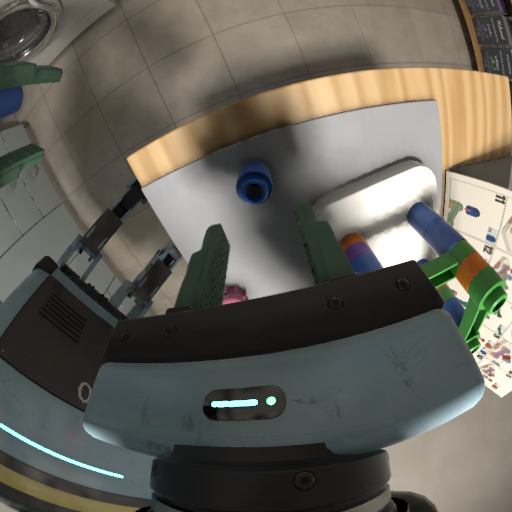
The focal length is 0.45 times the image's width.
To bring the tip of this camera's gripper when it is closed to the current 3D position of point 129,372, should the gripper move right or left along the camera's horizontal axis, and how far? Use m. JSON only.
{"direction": "left", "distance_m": 0.041}

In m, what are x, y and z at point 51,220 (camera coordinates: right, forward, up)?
(-1.131, 0.898, 0.196)

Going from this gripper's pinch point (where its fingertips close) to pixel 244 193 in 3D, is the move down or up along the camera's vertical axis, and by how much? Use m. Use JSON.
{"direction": "up", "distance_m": 0.034}

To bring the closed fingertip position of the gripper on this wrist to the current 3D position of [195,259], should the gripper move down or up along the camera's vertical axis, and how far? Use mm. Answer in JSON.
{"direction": "down", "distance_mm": 22}

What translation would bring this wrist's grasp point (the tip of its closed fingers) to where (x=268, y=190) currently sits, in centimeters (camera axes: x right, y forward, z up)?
(0.9, 5.2, 4.0)

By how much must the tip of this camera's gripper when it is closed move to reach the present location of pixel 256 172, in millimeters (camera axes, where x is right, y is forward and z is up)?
(-3, 42, 54)

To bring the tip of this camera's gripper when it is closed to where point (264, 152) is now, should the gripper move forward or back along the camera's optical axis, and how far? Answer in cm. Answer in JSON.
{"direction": "forward", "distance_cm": 6.8}

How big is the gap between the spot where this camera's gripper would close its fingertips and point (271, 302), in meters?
0.092

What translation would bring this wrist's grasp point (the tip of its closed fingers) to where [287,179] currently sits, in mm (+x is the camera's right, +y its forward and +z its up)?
(31, 86, 63)

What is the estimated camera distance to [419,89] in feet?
0.546

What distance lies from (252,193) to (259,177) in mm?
23

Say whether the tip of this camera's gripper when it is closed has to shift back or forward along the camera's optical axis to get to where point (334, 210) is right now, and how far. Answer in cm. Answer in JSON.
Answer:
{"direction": "forward", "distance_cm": 7.7}

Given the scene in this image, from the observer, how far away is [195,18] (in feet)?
1.929

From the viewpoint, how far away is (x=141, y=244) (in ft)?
4.291

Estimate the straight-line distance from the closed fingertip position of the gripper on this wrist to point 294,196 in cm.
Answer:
11.6

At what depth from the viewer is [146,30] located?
0.592 metres

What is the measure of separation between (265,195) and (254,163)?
0.044m

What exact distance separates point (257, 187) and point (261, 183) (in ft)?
0.128

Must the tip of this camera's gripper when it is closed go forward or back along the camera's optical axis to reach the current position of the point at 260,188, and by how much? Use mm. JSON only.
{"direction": "forward", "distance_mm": 68}

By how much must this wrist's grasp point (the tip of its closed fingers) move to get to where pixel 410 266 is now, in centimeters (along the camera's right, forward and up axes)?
(4.4, -9.3, -2.3)
